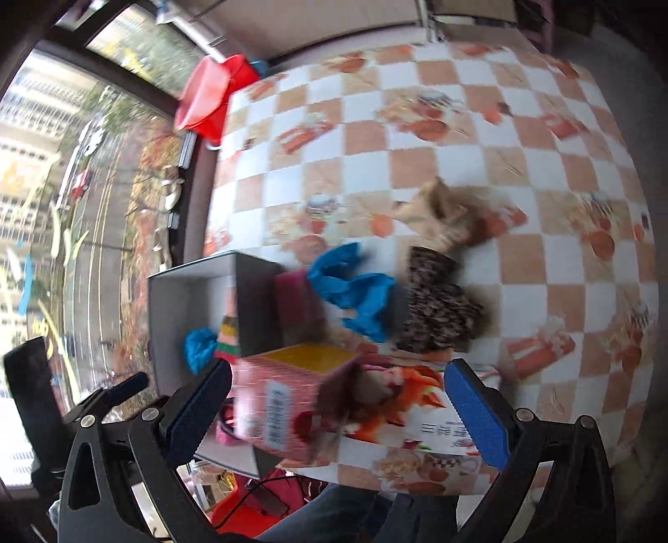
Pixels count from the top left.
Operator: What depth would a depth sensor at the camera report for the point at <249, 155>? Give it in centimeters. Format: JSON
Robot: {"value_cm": 39}
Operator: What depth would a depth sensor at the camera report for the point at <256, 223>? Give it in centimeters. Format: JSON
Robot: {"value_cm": 38}
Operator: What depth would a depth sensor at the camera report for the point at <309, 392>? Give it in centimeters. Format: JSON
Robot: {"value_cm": 17}
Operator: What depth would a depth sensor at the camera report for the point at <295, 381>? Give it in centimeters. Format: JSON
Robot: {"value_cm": 17}
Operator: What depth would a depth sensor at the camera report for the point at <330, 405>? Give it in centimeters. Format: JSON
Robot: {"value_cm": 20}
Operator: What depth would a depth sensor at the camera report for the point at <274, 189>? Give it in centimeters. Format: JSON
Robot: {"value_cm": 37}
